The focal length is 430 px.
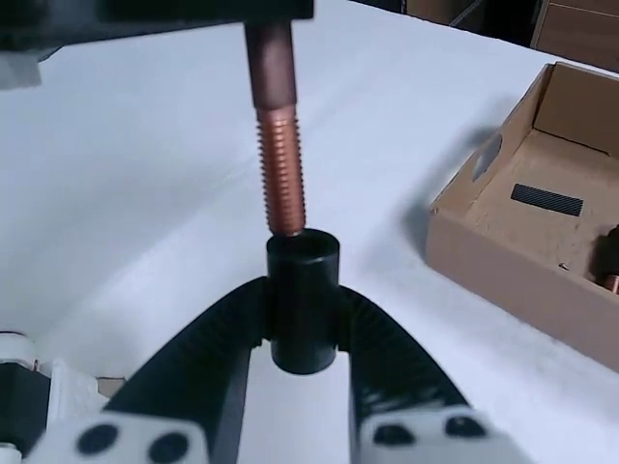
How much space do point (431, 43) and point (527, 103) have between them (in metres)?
0.19

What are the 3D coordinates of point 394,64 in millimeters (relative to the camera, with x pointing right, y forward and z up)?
(85, 487, 187)

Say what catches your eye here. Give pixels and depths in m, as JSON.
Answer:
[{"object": "black sleeve", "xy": [302, 291], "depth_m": 0.127}]

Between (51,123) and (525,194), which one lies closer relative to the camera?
(525,194)

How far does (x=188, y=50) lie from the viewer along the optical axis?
55.3 cm

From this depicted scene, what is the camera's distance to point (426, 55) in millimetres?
488

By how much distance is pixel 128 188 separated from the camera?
16.39 inches

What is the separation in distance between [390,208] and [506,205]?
9.2 centimetres

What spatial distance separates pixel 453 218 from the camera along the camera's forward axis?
0.28 metres

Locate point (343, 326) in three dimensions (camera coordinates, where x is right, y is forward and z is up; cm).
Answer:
(0.8, 13.5, -2.9)

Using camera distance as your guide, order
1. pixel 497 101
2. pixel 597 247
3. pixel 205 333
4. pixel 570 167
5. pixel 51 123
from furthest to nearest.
1. pixel 51 123
2. pixel 497 101
3. pixel 570 167
4. pixel 597 247
5. pixel 205 333

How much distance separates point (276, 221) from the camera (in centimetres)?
12.7

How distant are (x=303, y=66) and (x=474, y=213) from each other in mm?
275

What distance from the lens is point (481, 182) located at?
0.35 metres

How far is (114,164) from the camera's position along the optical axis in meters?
0.44

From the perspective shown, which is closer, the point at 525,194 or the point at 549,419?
the point at 549,419

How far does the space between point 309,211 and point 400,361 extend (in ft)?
0.91

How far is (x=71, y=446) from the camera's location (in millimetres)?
72
